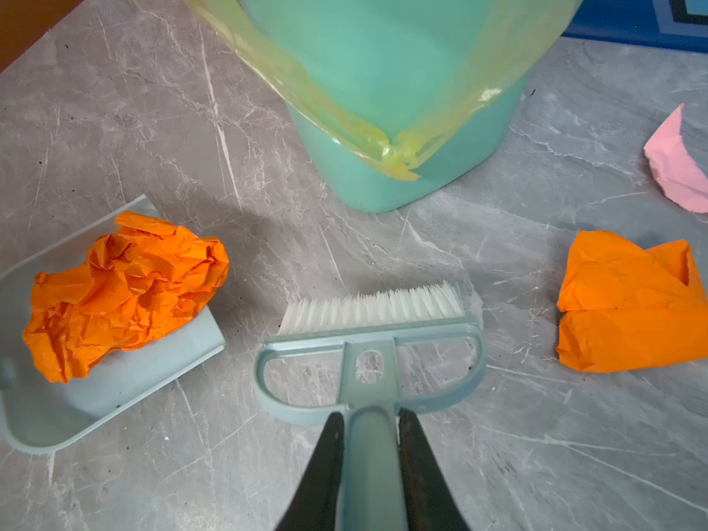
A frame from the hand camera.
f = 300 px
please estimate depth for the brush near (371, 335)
14.3 cm
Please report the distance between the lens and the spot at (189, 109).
37.7 cm
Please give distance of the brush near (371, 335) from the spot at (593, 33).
45.2 cm
